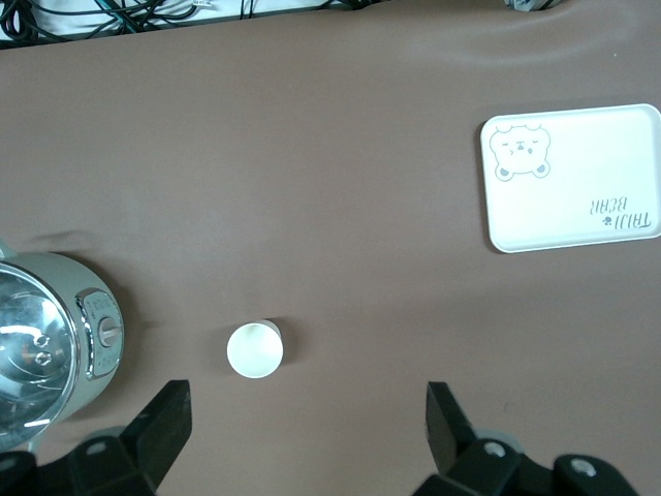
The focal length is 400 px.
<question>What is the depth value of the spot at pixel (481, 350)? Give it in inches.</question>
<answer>Looks like 25.8 in.</answer>
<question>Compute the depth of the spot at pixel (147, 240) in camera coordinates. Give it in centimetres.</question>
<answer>Looks like 62.5 cm.</answer>
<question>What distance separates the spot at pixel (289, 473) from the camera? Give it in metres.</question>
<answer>0.643 m or so.</answer>
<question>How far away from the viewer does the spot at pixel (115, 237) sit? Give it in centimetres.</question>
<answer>Close to 62.3 cm.</answer>
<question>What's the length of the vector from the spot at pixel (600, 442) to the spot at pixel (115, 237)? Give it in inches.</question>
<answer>It's about 34.0 in.</answer>
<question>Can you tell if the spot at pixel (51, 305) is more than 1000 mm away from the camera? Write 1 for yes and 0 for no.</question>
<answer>0</answer>
